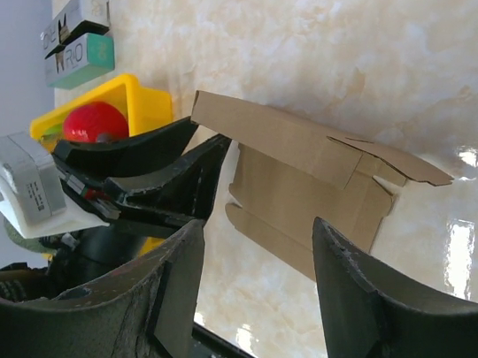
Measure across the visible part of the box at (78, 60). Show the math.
Real size ≈ 6.3 cm
Edge pixels: (71, 43), (88, 81)
Size in the image = √((88 − 71)² + (81 − 43)²) = 42 px
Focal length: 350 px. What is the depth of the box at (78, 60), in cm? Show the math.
Distance from the camera = focal length × real size / size in the image = 350 × 6.3 / 42 = 52.5 cm
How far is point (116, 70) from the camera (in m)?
0.528
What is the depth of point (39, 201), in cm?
18.9
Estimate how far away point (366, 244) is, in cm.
27.5
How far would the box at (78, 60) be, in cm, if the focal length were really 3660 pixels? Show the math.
Distance from the camera = focal length × real size / size in the image = 3660 × 6.3 / 42 = 549.0 cm
